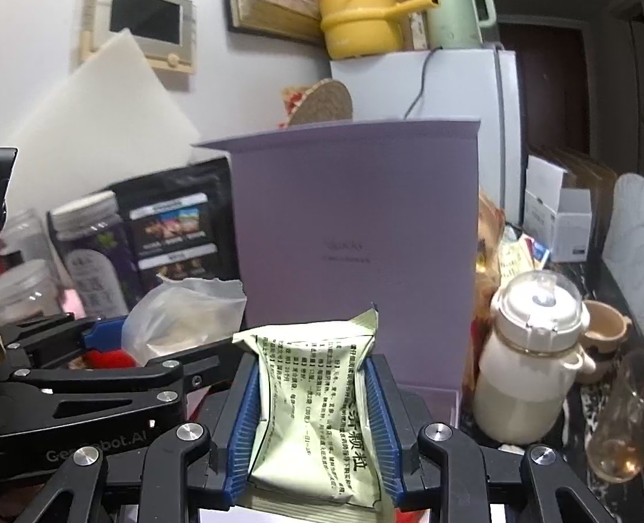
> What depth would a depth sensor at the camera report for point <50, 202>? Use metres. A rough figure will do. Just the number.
0.34
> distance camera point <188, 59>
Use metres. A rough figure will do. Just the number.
0.52
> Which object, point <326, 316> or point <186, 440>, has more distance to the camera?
point <326, 316>
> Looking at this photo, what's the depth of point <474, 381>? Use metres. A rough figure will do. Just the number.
0.31
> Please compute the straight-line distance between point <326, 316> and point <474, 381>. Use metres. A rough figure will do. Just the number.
0.16
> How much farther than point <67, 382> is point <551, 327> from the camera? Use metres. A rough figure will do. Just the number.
0.13
